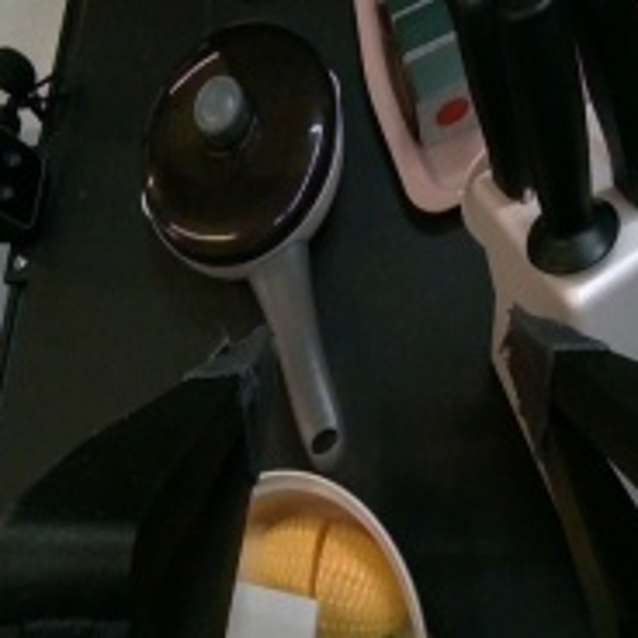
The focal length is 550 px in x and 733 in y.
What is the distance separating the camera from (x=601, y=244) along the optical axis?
0.140 metres

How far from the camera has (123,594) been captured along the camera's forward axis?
2.36 inches

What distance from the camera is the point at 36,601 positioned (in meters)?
0.061

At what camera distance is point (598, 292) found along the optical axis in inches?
5.50
